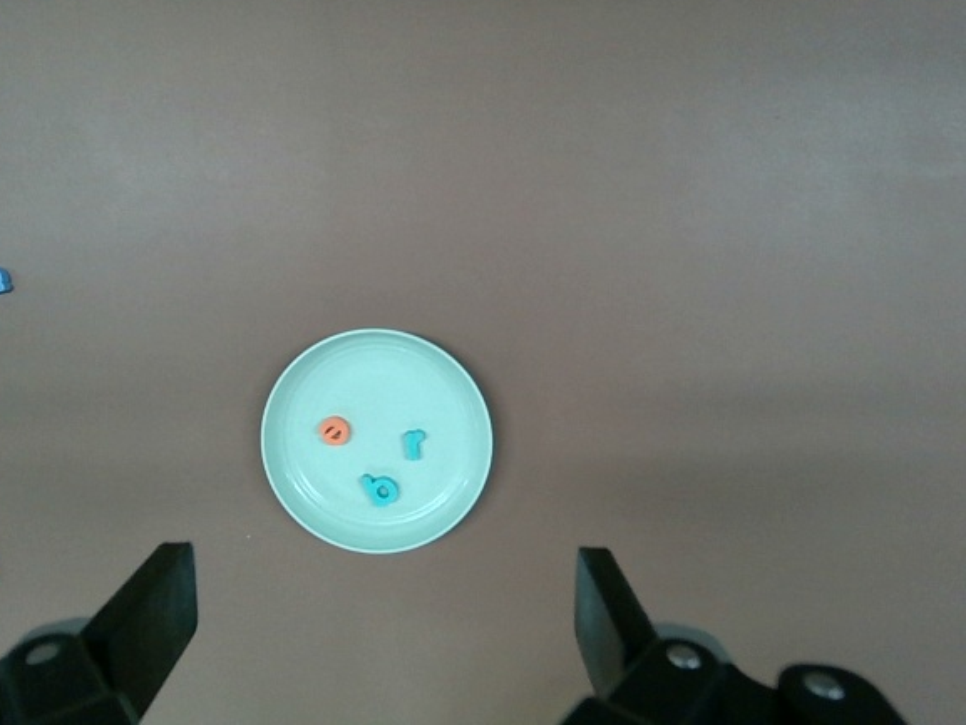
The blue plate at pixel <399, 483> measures 20 centimetres across.
